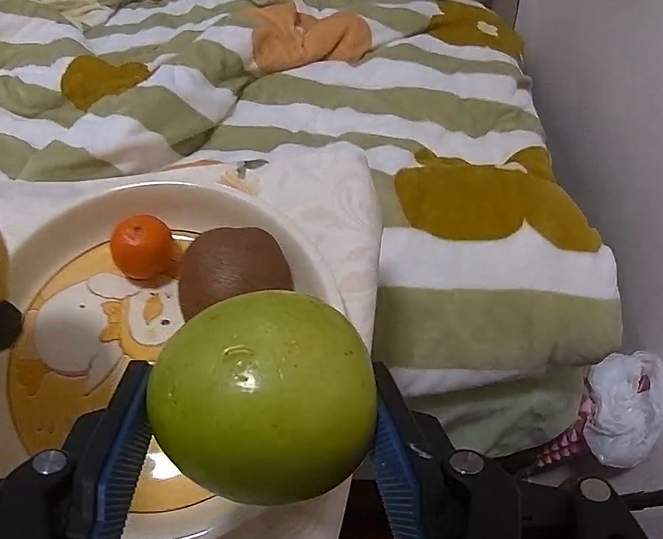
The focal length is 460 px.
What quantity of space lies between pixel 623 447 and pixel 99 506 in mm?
649

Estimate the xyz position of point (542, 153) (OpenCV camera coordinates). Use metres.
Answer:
(0.288, -0.150, 0.561)

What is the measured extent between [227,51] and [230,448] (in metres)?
0.67

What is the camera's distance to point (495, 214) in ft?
1.40

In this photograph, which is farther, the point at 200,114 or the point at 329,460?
the point at 200,114

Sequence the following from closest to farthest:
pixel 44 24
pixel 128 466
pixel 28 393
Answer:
pixel 128 466 < pixel 28 393 < pixel 44 24

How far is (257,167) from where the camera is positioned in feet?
1.01

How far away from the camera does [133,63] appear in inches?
26.49

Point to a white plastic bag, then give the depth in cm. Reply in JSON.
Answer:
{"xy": [625, 409], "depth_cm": 50.3}

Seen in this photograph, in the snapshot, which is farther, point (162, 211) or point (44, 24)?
point (44, 24)

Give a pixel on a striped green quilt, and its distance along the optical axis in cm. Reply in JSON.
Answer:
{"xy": [179, 69], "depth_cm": 59.0}

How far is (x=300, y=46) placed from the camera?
70.6cm

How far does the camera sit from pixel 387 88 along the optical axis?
2.223ft

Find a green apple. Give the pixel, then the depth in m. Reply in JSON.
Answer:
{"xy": [262, 398], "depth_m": 0.090}

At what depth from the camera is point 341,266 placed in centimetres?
25.8

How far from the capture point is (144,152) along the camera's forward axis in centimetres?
52.2

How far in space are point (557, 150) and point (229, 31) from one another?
69.9 cm

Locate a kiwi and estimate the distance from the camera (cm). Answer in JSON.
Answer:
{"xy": [236, 271], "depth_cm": 21.1}

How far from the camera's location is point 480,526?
0.202ft

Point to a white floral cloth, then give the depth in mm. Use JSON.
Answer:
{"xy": [314, 189], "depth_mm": 293}

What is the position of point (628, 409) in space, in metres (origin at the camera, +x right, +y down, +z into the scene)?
(0.405, 0.184, 0.502)

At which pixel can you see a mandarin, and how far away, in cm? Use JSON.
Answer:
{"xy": [142, 246], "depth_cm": 22.9}

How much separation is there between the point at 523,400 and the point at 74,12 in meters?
1.07
